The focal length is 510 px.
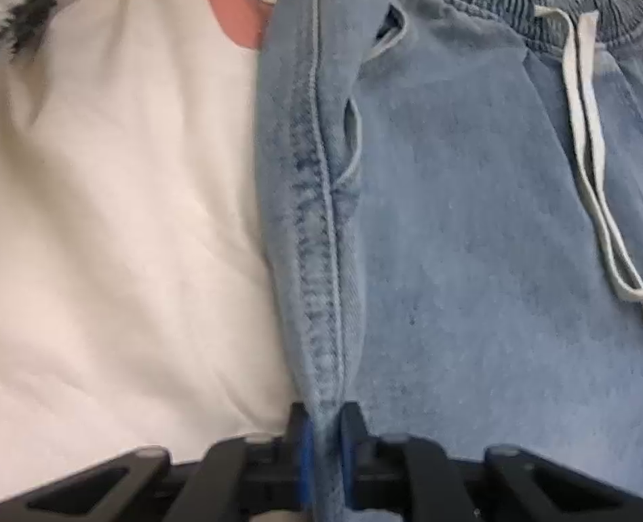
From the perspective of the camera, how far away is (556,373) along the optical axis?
21.6 cm

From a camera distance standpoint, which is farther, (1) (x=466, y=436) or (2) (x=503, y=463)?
(1) (x=466, y=436)

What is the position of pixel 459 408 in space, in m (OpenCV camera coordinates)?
(0.056, 0.059, 0.192)

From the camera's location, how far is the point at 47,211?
14.1cm

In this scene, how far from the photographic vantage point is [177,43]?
0.565 feet

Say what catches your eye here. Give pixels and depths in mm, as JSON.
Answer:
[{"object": "cream printed quilt", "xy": [68, 226], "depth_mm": 142}, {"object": "white drawstring", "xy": [596, 198], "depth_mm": 244}]

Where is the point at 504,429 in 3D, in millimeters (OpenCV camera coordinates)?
(80, 72, 199)

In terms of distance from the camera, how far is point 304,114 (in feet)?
0.56

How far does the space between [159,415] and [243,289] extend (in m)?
0.05

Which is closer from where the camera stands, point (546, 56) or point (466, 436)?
point (466, 436)

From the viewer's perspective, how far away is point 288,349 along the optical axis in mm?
161

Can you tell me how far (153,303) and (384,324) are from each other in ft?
0.27

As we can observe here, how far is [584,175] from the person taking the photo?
0.24 m

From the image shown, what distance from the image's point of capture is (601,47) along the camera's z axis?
283 millimetres

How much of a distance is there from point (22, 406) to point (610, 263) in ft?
0.87

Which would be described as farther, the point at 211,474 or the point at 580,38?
the point at 580,38

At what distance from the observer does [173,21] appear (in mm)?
175

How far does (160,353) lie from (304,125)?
0.295 feet
